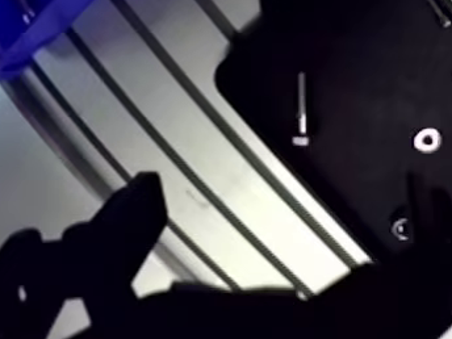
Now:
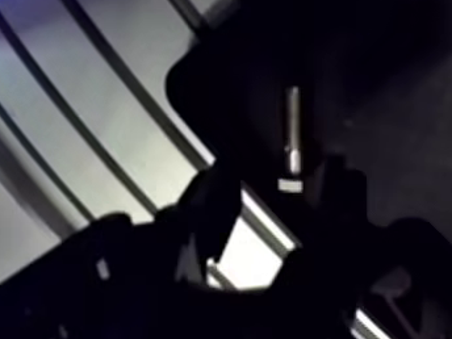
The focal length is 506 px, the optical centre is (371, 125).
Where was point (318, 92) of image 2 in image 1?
[317, 77]
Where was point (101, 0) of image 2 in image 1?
[162, 21]
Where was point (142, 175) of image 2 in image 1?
[187, 150]
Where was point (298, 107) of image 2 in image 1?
[304, 87]
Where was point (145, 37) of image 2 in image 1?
[195, 47]
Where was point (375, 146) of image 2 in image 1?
[355, 112]
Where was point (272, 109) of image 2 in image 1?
[286, 91]
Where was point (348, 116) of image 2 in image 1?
[337, 92]
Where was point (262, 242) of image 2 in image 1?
[277, 195]
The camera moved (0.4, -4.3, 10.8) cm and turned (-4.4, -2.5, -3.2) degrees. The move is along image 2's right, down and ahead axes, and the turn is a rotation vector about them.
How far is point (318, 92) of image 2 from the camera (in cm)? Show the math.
Match in image 1: (317, 77)
Lens distortion: small
Without the rotation = (317, 77) rotated by (4.4, 2.5, 3.2) degrees = (343, 35)
Parallax in y = 35 - 92 = -57 px
Pixels from centre = 35 - 125 = -90 px
Depth = (focal length × move down - pixels from centre × move ahead) / parallax = (506 × (-4.3) - (-90) × 10.8) / (-57) = (-2175.8 - (-972)) / (-57) = -1203.8 / (-57) = 21.1 cm
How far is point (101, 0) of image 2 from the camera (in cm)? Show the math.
Match in image 1: (162, 21)
Lens distortion: too large to triangulate
Depth ≈ 20.6 cm
